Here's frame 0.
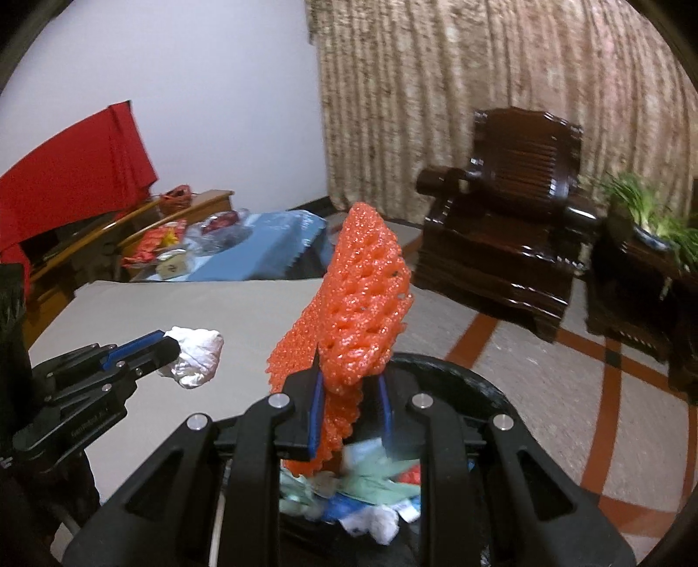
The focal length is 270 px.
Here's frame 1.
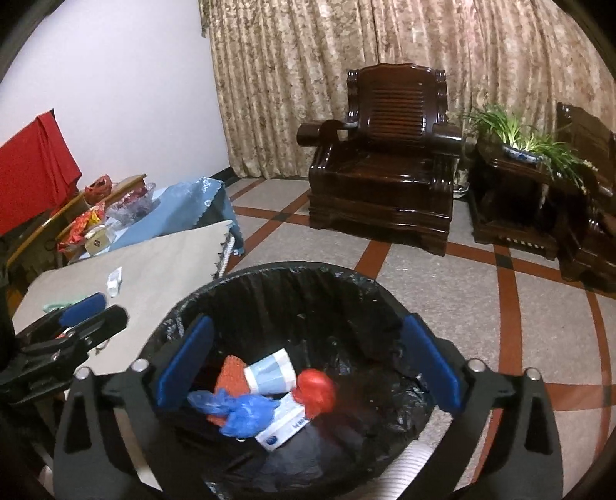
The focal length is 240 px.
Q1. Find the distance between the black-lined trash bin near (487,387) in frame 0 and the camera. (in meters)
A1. 0.29 meters.

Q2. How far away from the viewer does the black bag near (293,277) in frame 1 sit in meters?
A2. 0.35 meters.

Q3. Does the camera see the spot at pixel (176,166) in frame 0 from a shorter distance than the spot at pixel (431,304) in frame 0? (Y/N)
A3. N.

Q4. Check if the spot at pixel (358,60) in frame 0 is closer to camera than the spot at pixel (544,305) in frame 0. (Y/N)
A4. N.

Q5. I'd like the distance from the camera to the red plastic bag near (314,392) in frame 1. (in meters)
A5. 0.29 meters.

